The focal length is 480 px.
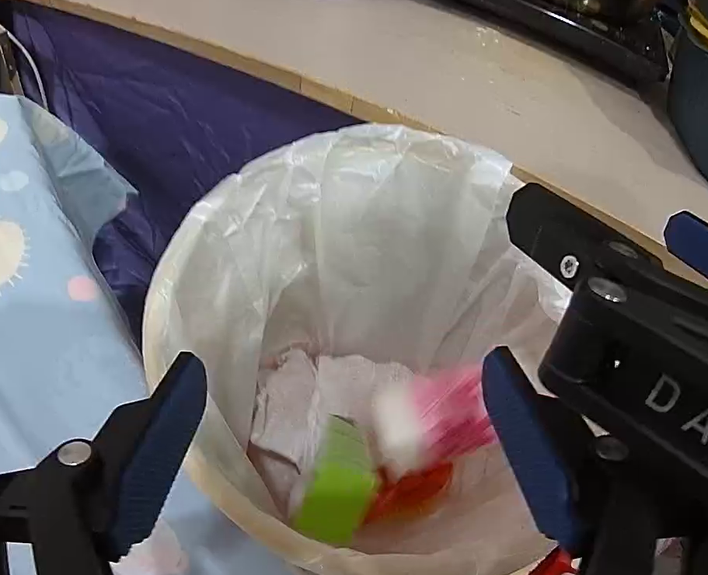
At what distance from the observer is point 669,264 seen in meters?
0.266

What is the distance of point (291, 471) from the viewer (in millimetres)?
335

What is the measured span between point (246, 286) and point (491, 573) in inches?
8.67

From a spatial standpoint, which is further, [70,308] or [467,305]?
[467,305]

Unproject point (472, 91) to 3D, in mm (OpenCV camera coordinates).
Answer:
(91, -146, 332)

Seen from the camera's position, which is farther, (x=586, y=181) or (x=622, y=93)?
(x=622, y=93)

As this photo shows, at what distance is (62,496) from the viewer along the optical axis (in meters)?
0.063

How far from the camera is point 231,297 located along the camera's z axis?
0.951 ft

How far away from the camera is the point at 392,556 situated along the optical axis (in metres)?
0.162

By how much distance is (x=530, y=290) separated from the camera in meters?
0.278

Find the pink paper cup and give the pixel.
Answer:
(430, 419)

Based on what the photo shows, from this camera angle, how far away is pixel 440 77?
338mm

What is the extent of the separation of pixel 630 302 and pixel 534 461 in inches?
1.42

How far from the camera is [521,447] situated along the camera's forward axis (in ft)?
0.294

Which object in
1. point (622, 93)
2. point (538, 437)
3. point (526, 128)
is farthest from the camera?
point (622, 93)

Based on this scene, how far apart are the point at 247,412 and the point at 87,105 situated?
1.823ft

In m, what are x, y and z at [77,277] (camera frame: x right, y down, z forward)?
(-0.158, -0.002, 0.241)

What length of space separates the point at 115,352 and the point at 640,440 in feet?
0.755

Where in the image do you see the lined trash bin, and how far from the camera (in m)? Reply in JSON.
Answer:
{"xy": [185, 266], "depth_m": 0.225}
